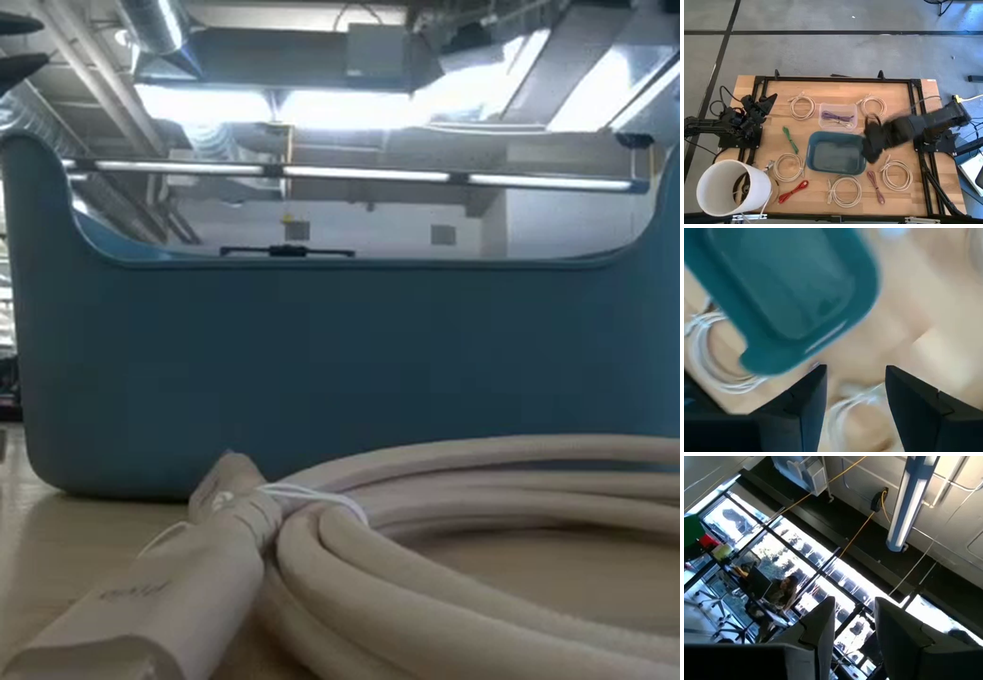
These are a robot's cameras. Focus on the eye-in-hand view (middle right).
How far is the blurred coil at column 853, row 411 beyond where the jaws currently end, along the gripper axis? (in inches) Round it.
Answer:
Around 7 inches forward.
